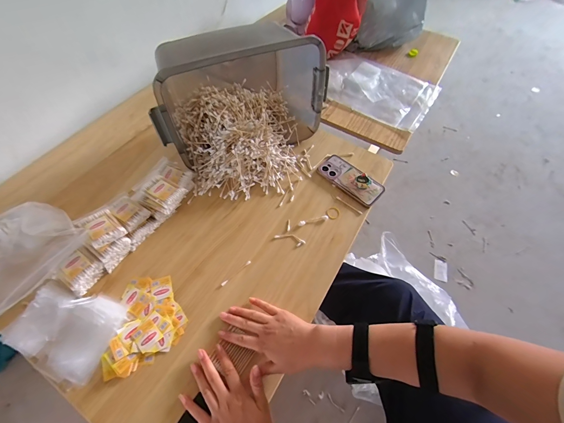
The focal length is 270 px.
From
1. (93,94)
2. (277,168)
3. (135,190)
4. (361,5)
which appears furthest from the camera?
(361,5)

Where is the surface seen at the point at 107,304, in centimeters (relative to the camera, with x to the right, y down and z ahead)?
(-31.3, 16.7, 47.6)

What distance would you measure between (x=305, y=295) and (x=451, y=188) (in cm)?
127.5

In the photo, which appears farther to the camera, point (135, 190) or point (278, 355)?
point (135, 190)

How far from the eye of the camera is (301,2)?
1.080 metres

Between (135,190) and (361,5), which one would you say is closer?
(135,190)

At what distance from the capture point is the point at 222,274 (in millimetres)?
538

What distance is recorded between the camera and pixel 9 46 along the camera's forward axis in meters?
0.574

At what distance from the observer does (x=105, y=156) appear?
2.299 ft

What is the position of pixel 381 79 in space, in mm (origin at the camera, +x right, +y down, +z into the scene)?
(343, -455, 920)

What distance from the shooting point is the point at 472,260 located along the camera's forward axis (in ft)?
3.945

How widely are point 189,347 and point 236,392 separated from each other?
114 millimetres

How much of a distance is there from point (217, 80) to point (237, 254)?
0.679 metres

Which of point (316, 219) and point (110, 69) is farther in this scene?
point (110, 69)

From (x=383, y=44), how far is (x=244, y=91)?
2.345 feet

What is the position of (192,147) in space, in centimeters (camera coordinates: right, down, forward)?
(-21.6, -15.5, 64.2)

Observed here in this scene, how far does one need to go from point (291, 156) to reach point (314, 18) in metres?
0.552

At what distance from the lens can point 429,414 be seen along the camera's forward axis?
426mm

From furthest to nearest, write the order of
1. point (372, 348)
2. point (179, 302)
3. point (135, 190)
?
point (135, 190) → point (179, 302) → point (372, 348)

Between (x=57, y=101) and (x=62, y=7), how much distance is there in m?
0.211

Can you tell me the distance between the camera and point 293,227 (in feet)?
1.955

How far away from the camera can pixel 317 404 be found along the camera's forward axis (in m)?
0.859

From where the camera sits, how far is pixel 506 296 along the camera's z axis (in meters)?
1.097
